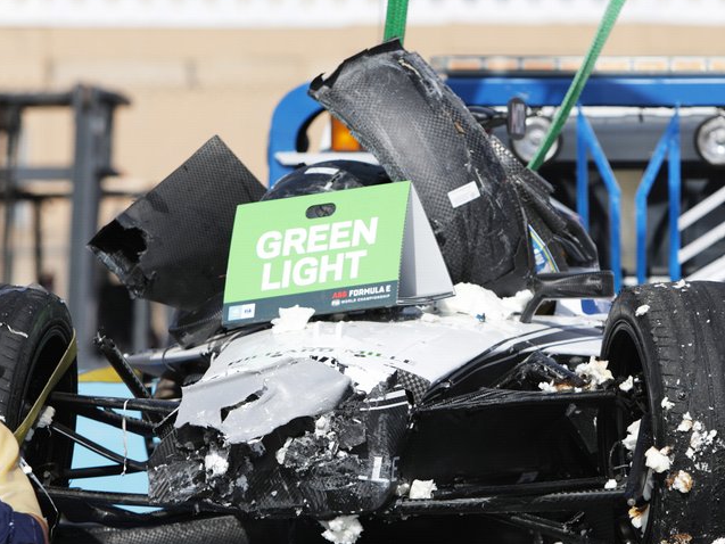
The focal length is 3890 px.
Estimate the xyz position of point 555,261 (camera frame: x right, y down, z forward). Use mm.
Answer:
(647, -36, 13016)

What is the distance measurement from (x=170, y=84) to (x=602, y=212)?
166 ft

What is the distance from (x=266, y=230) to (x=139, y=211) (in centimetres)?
60

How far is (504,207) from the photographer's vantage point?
12.0 m

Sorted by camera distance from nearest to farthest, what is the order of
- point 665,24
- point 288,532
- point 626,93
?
1. point 288,532
2. point 626,93
3. point 665,24

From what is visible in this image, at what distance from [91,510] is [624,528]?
264cm

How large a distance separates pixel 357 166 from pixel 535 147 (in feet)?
10.3

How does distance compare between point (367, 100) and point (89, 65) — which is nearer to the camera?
point (367, 100)

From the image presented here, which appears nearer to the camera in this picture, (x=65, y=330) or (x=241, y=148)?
(x=65, y=330)

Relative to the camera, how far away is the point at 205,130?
65.5 m

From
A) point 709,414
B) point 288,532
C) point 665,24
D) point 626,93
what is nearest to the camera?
point 709,414

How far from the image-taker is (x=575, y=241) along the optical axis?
1338 centimetres

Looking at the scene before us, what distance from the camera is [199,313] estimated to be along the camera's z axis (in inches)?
484

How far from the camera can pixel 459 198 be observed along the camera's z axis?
1180 cm

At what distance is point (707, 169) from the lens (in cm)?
1603

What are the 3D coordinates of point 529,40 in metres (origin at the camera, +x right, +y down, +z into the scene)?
(2.73, -3.79, 63.63)

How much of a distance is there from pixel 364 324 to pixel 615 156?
17.0ft

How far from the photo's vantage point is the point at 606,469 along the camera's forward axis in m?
11.4

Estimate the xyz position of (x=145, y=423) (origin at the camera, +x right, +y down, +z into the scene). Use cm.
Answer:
(-67, 47, 1197)

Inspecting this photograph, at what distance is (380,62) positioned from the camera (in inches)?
482

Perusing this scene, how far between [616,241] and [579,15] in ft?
162

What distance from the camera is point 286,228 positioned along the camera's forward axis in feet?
38.1
